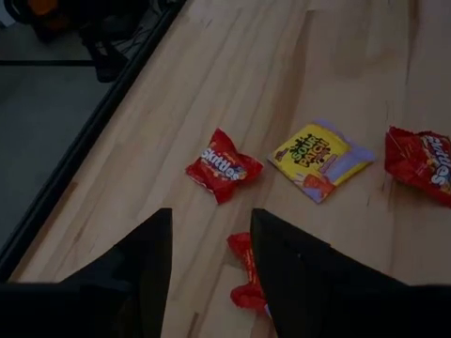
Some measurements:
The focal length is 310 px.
end effector lateral offset to the red packet at [248, 296] = right by 4.1 cm
the red packet at [248, 296] forward separation from fingertips along the tool axis = 11.0 cm
gripper-frame up/down to the red packet at [248, 296] = down by 13.2 cm
